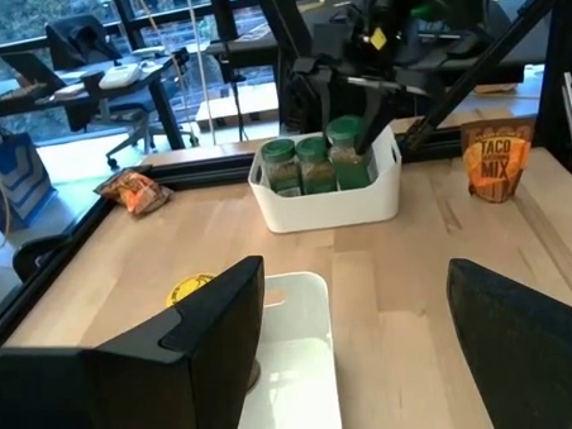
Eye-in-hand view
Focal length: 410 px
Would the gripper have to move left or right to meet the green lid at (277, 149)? Left!
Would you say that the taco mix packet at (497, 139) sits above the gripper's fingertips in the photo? Yep.
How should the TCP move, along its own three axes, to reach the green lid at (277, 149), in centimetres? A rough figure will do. It's 5 centimetres left, 6 centimetres down and 42 centimetres forward.
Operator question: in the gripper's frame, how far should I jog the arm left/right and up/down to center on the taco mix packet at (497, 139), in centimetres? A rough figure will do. Move 22 centimetres right and 4 centimetres down.
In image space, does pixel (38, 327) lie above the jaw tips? Nope.
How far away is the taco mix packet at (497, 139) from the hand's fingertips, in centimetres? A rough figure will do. I estimate 45 centimetres.
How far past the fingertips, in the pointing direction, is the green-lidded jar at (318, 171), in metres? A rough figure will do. The green-lidded jar at (318, 171) is 0.40 metres ahead.
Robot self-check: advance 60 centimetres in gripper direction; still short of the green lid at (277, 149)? Nope.
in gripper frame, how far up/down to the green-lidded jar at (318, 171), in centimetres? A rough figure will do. The gripper should go 8 centimetres down.
